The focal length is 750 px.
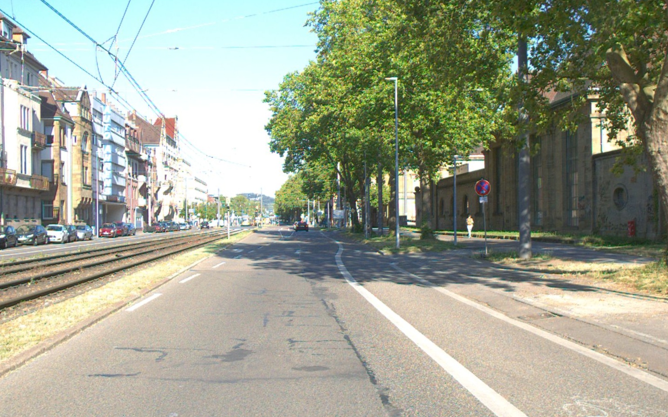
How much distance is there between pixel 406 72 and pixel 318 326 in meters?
31.1

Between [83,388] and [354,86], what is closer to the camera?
[83,388]

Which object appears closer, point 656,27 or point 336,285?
point 656,27

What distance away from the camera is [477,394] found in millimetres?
6806

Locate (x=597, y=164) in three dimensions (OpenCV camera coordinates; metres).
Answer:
(15.17, -2.44, 43.87)

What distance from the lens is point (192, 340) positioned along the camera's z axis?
9.75 meters

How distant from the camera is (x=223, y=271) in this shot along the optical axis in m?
22.9

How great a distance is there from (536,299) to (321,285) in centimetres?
571

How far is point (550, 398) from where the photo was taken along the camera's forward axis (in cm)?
677

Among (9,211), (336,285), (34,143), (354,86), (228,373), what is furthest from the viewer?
(34,143)

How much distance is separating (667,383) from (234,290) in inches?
417

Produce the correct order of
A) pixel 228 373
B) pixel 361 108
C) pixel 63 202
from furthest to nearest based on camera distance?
pixel 63 202 > pixel 361 108 > pixel 228 373

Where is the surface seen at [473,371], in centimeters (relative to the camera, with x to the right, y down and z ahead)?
(146, 163, 788)

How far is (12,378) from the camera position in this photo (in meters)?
7.06

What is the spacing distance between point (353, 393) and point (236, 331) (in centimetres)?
408

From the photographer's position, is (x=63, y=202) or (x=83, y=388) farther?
(x=63, y=202)

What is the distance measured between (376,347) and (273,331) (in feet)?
5.92

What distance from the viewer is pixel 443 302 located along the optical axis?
15.2 metres

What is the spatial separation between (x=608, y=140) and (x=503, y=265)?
5.14 metres

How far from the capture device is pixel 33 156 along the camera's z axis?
2675 inches

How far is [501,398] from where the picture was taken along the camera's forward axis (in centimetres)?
661

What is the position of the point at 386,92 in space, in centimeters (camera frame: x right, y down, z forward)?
(293, -620, 4238)

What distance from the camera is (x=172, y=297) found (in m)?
15.1
